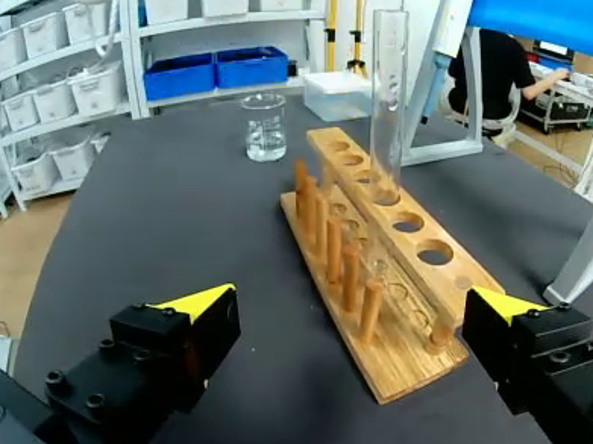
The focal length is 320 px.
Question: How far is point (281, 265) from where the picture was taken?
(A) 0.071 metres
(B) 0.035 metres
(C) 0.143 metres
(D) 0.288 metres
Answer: (D)

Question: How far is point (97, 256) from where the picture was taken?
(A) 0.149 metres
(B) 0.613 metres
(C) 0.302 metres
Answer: (C)

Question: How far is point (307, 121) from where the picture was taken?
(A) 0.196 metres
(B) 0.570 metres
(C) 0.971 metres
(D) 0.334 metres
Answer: (B)

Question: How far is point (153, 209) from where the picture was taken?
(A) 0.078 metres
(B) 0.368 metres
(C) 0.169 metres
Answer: (B)

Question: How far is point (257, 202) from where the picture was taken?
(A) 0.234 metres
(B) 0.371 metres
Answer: (B)

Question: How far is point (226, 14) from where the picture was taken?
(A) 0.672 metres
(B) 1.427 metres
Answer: (B)

